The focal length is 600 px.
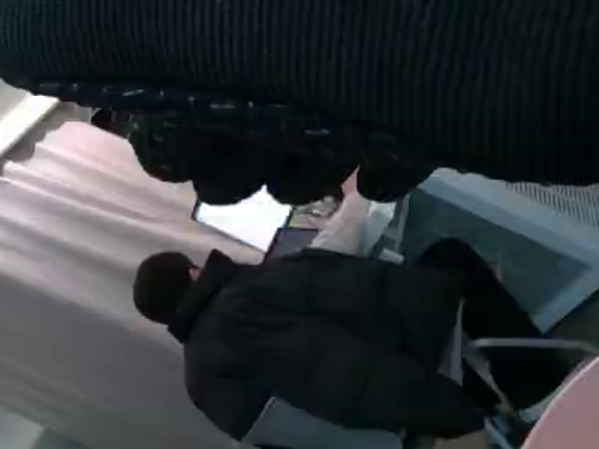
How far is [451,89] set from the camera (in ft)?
0.226

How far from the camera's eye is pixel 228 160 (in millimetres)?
122

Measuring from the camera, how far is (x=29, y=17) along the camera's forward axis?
7.8 centimetres

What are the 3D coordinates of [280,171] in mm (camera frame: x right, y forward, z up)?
(-4, 130, 11)

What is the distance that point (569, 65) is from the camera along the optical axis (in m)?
0.065

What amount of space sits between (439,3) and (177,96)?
0.033 metres

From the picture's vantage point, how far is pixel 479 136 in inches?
2.78

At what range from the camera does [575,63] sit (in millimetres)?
65

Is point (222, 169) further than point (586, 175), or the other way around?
point (222, 169)

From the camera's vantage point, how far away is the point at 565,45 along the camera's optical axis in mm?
65

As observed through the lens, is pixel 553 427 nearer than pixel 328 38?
No

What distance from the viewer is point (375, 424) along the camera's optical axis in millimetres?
1148

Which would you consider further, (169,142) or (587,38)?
(169,142)

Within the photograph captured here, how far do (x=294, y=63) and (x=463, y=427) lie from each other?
118.7 centimetres

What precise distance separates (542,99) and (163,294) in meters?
1.421

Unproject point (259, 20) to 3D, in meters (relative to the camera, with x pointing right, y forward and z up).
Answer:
(-0.005, 0.071, 0.024)

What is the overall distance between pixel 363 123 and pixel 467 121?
0.012m
